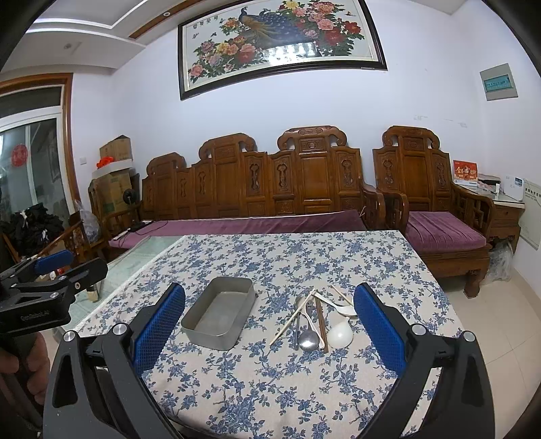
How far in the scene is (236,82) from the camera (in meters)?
1.40

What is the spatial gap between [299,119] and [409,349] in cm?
161.9

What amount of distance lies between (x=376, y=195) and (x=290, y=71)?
1.18 meters

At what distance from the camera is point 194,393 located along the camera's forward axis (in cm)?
27.5

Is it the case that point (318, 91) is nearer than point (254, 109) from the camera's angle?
Yes

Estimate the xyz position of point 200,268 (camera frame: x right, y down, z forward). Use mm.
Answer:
(-253, 149, 724)

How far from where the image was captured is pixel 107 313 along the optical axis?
0.48m

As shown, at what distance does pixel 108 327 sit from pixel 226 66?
1916 mm

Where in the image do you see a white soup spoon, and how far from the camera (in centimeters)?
(339,334), 36.6 centimeters

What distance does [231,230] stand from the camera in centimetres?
138.1

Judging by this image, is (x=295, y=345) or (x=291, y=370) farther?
(x=295, y=345)

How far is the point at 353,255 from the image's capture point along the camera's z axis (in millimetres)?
682

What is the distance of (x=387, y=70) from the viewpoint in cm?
107.1

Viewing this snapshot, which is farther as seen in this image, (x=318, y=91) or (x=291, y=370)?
(x=318, y=91)

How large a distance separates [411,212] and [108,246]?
8.105 feet

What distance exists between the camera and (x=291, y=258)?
2.374 feet

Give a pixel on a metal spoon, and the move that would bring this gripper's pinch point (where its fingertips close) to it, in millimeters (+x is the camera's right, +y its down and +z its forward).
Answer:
(308, 337), offset (81, 196, 262)

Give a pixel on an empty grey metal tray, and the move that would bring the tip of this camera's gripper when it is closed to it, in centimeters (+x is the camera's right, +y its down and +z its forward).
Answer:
[219,312], offset (-12.9, 18.2, 37.0)

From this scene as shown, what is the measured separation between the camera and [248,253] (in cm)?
79.4

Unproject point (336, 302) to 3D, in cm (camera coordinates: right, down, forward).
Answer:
(17.0, 18.7, 48.4)
